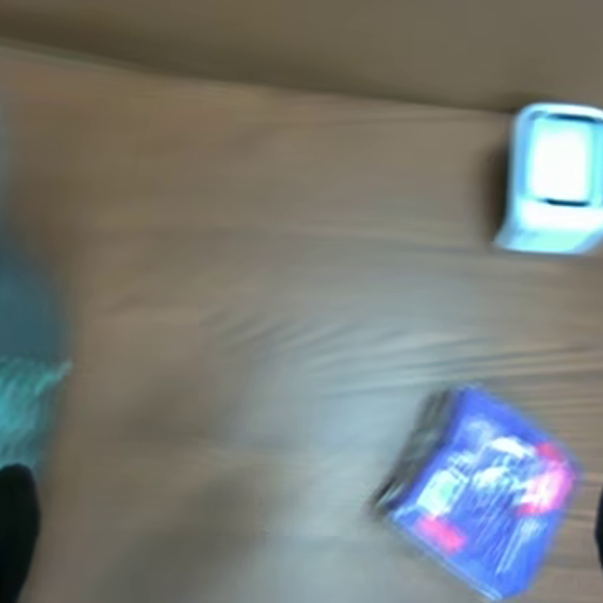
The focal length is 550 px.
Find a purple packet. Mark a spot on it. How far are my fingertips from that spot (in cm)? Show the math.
Where the fingertips would meet: at (304, 496), depth ~ 9.5 cm
Purple packet: at (476, 491), depth ~ 43.2 cm
Forward = object depth - fingertip depth = 43.2 - 9.5 = 33.7 cm
Right of the fingertips ~ 13.4 cm
Down from the fingertips ~ 11.6 cm
Total distance = sqrt(forward**2 + right**2 + down**2) = sqrt(33.7**2 + 13.4**2 + 11.6**2) = 38.1 cm
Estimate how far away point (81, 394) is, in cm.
48.2
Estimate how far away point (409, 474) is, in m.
0.458
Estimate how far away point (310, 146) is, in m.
0.565
